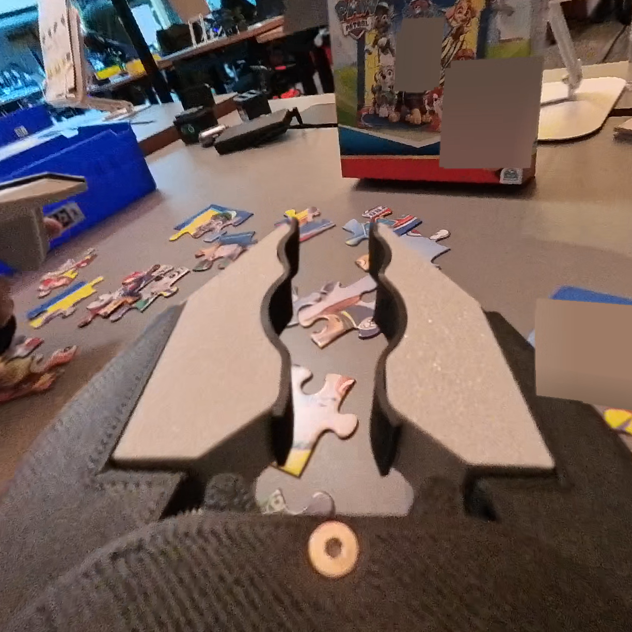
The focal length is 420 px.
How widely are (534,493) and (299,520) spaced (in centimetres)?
3.4

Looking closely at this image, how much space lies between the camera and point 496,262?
0.27 meters

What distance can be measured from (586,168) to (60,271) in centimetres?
55.0

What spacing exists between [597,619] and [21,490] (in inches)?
2.93

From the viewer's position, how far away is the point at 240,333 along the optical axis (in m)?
0.09

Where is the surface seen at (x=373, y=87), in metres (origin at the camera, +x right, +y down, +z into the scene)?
(0.053, -0.210, 0.350)

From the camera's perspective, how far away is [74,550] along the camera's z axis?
0.195ft

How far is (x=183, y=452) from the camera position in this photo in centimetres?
6.9

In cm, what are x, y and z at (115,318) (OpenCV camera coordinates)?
(-17.1, -0.2, 37.3)

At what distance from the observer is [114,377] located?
8.1 centimetres

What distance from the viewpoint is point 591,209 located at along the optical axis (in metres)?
0.28

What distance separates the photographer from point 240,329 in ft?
0.29

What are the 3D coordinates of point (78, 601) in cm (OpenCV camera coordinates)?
(-2.6, 3.0, 5.2)

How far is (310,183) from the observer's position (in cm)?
46.7

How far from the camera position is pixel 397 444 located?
0.248 ft

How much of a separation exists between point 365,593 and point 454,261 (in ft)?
0.85
